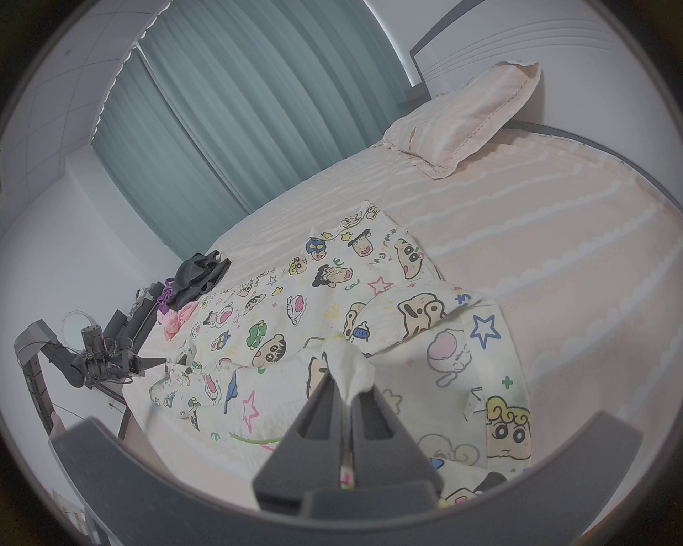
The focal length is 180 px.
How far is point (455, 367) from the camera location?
0.377 feet

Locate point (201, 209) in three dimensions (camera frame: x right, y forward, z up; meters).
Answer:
(-1.528, 1.654, 0.695)

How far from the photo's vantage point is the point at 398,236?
0.219 metres

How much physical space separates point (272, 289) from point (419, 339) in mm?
268

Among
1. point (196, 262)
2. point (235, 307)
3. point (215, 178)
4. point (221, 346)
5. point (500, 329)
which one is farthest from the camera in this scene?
point (215, 178)

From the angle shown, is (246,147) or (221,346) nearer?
(221,346)

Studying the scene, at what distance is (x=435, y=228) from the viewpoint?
0.772 ft

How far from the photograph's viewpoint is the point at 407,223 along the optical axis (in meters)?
0.272

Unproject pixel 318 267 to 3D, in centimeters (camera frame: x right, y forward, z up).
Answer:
(-3.6, 29.0, 0.9)

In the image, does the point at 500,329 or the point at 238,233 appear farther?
the point at 238,233

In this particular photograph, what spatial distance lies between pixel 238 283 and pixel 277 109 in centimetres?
142.4

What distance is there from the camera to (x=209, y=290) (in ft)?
1.777

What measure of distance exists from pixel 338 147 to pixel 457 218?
1.397m

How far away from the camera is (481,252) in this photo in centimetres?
17.3

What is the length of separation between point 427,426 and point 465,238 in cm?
20.2

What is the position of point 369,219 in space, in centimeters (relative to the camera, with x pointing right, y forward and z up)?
(4.9, 31.0, 9.2)

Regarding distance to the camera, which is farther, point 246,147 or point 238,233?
point 246,147

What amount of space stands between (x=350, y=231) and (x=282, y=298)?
0.550 feet

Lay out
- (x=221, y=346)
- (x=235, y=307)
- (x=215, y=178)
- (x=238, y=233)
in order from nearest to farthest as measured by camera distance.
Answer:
(x=221, y=346) → (x=235, y=307) → (x=238, y=233) → (x=215, y=178)

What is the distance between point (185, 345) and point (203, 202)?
6.167 ft

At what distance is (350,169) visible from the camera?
0.731 metres

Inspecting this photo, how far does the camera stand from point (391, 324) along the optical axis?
0.155m

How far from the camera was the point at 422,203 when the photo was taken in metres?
0.291
